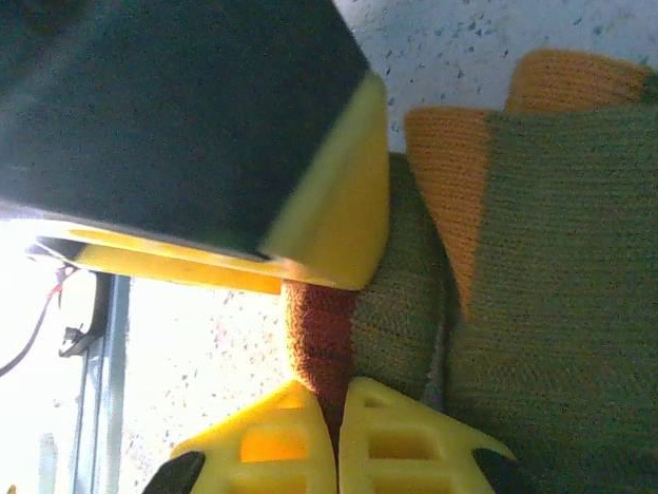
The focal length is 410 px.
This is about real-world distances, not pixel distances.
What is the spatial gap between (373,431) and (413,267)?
0.117 ft

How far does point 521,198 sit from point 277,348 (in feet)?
0.322

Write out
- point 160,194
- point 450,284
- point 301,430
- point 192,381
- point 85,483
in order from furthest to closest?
point 85,483 > point 192,381 > point 450,284 > point 301,430 > point 160,194

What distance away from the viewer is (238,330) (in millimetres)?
168

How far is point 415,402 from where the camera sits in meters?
0.078

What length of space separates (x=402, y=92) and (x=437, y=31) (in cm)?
2.1

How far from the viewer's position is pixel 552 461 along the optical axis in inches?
3.00

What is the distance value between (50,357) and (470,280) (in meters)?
0.387

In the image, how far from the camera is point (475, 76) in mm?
117

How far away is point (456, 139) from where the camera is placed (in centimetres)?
9.2

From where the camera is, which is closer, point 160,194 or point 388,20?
point 160,194

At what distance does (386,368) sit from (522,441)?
30mm

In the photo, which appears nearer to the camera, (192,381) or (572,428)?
(572,428)

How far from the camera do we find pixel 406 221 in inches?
3.69

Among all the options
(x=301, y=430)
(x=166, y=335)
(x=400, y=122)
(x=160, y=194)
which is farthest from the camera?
(x=166, y=335)

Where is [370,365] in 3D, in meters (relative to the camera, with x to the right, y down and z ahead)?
(0.009, 0.026, 0.089)

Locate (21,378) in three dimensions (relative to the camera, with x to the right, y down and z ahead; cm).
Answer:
(-30.0, 12.8, 40.0)

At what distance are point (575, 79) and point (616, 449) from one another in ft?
0.240

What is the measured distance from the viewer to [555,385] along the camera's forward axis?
77mm

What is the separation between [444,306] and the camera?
0.095m

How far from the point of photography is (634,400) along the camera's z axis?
0.070 meters

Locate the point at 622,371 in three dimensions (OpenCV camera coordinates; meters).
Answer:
(0.053, 0.022, 0.072)

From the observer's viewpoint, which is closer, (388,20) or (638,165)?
(638,165)
